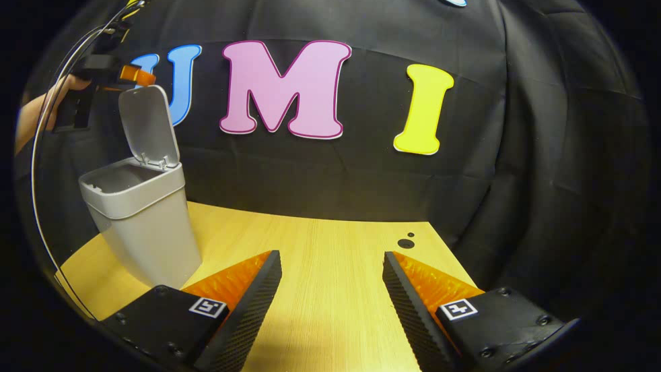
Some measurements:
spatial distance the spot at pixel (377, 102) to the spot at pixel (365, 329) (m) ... 0.609
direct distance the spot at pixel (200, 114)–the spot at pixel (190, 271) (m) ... 0.475
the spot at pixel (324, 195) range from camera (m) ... 0.670
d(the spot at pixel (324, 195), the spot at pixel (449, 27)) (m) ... 0.769
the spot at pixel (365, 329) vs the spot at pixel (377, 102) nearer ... spot at pixel (365, 329)
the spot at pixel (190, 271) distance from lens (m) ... 0.388
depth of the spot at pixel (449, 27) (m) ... 0.421
